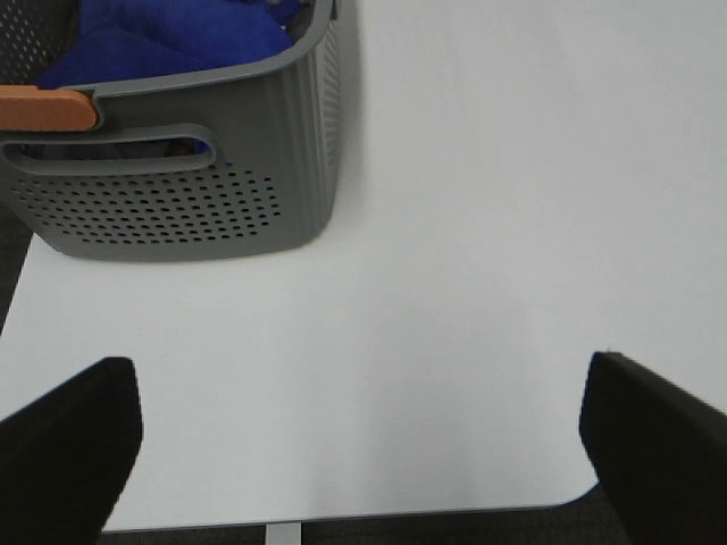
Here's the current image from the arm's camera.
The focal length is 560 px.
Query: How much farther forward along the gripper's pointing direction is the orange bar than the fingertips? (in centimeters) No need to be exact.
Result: 19 cm
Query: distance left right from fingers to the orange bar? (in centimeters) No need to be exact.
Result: left 15 cm
